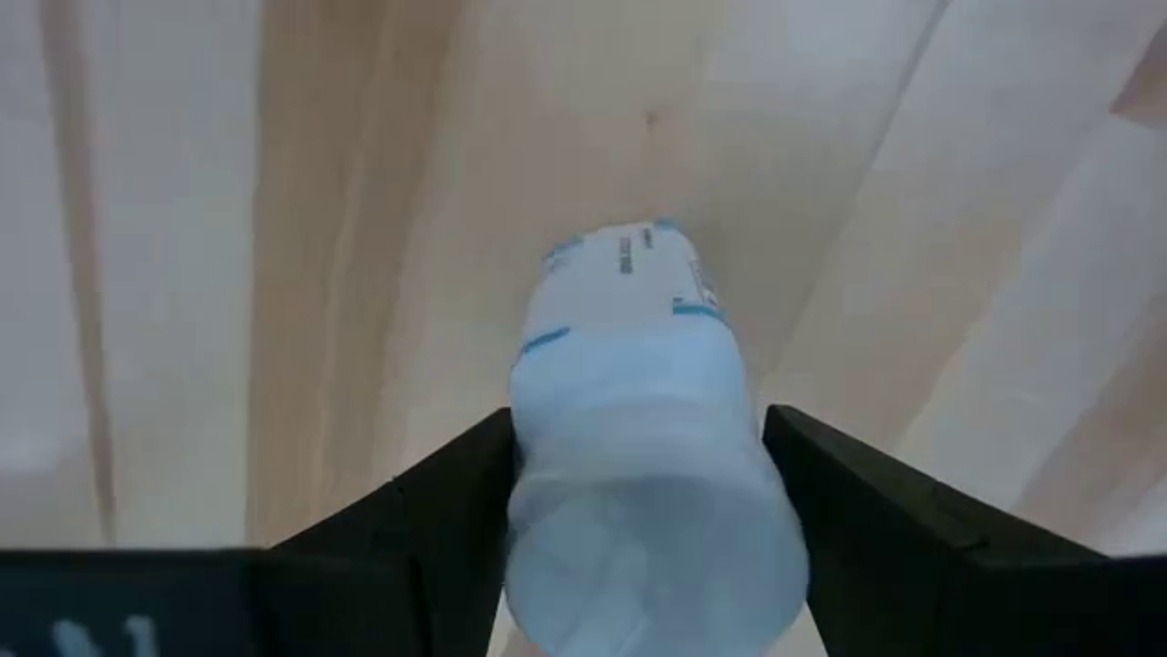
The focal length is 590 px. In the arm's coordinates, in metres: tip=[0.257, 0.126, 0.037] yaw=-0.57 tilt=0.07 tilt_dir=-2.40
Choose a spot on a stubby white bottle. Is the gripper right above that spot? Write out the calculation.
Stubby white bottle: at (642, 424)
Going straight down, the gripper lands at: (645, 433)
Gap right in the image ≈ -0.004 m
Gap up in the image ≈ 0.020 m
Image right, in the arm's axes = (cos(yaw), sin(yaw)) = (cos(-0.57), sin(-0.57)) = (0.842, -0.540)
Image up, in the arm's axes = (-sin(yaw), cos(yaw)) = (0.540, 0.842)
Move = gap right × image right + gap up × image up = -0.004 × (0.842, -0.540) + 0.020 × (0.540, 0.842) = (0.007, 0.019) m
Goal = tip + move = (0.257, 0.126) + (0.007, 0.019) = (0.264, 0.145) m
Distance to move = √(0.007² + 0.019²) = 0.02025 m
Lined up (within 0.02 m)? 0.02025 ≥ 0.02, so no
